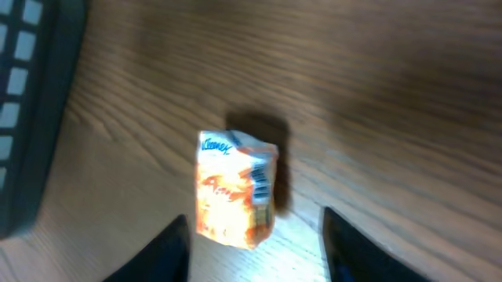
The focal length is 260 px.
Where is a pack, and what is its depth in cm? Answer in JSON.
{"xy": [234, 197], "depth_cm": 15.5}
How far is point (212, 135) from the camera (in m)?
0.165
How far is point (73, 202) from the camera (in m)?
0.294
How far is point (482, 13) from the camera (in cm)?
13.4
